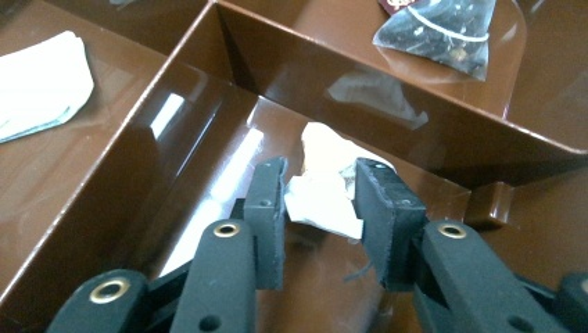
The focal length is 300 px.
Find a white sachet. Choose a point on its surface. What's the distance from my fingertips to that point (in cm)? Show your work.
Where the fingertips would meet: at (319, 186), depth ~ 11.4 cm
White sachet: at (42, 83), depth ~ 12.7 cm
Forward = object depth - fingertip depth = 12.7 - 11.4 = 1.3 cm
Right of the fingertips ~ -11.7 cm
Down from the fingertips ~ -4.3 cm
Straight-line distance = sqrt(forward**2 + right**2 + down**2) = sqrt(1.3**2 + (-11.7)**2 + (-4.3)**2) = 12.5 cm
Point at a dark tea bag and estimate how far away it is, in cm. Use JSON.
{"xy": [443, 35], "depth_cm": 13.2}
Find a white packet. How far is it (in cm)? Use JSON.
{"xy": [322, 201], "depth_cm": 8.5}
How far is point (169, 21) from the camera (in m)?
0.118
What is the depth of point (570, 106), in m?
0.104
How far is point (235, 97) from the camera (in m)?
0.137
